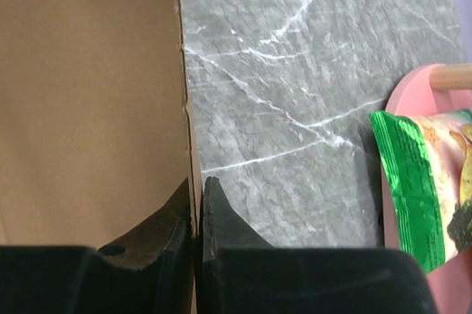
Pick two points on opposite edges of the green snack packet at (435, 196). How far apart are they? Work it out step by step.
Real size ~ 15.5 cm
Opposite edges: (433, 115), (438, 264)
Size in pixels = sqrt((438 - 433)**2 + (264 - 115)**2) = 149 px
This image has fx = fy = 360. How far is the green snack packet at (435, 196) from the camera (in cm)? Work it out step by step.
Distance from the camera = focal length * real size / size in pixels = 360 * 15.5 / 149 = 37.4 cm
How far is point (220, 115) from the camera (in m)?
0.330
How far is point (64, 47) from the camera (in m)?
0.185
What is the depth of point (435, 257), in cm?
36.0
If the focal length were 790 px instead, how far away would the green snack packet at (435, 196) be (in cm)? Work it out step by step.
Distance from the camera = focal length * real size / size in pixels = 790 * 15.5 / 149 = 82.2 cm
